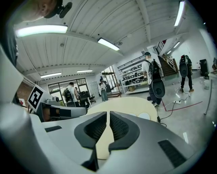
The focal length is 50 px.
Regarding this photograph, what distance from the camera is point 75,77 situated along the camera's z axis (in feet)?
13.848

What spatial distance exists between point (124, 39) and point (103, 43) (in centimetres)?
128.0

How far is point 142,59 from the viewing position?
7.459 ft

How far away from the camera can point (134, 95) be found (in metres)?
2.766

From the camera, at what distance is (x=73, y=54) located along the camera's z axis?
1877 millimetres

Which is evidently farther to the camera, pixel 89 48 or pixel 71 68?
pixel 71 68

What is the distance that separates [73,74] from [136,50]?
207.58 inches

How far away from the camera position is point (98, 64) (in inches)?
154.65

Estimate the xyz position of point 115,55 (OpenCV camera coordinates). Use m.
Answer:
(0.559, -2.110, 3.274)

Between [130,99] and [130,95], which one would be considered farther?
[130,95]

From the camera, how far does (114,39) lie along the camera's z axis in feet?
5.769

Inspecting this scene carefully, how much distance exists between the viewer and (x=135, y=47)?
264.4 centimetres

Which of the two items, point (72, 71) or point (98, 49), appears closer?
point (98, 49)

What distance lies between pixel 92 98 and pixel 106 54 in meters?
3.440

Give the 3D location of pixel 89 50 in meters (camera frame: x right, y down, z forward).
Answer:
(-0.896, -1.636, 2.083)

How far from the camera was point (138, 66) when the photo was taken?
8.435 ft

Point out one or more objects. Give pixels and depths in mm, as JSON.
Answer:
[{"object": "slippers", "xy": [146, 115], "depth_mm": 305}]

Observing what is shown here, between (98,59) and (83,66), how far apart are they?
3.661 ft
